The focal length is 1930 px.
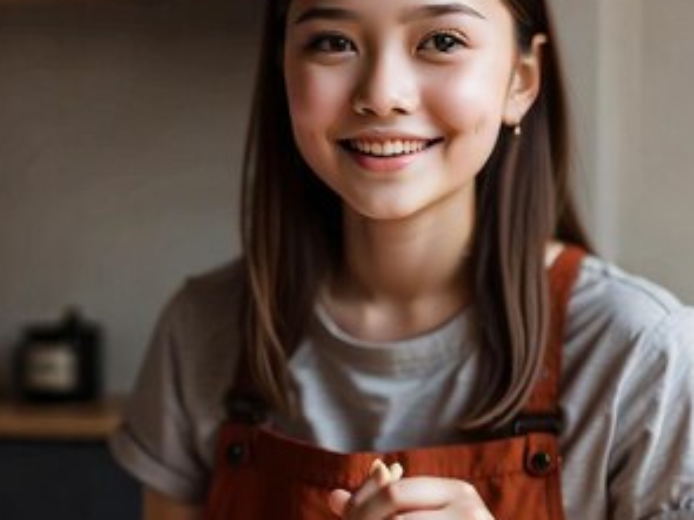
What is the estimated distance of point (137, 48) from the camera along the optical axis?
316cm

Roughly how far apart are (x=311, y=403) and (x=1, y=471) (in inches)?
50.2

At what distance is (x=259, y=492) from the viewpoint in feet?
5.47

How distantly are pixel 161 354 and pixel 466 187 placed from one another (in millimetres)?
339

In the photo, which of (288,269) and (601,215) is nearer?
(288,269)

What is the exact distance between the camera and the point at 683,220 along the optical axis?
2729mm

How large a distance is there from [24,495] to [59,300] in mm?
431

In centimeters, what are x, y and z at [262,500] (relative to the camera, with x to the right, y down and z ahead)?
(-7, 21, 166)

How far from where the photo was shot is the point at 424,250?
1749 millimetres

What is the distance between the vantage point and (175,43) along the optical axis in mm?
3143

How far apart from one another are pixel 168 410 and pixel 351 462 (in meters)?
0.28

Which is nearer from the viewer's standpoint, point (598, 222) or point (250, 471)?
point (250, 471)

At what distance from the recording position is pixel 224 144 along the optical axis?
3121 mm

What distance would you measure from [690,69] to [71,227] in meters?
1.08

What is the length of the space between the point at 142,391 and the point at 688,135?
1155 mm

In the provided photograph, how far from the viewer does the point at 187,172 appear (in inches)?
124

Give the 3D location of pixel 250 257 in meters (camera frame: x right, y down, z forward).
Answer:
(-0.09, 0.00, 1.79)

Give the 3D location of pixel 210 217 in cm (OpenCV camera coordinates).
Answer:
(-22, -7, 313)

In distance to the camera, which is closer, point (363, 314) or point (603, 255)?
point (363, 314)

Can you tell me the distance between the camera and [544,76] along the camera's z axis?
69.6 inches

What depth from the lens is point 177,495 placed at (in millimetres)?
1768
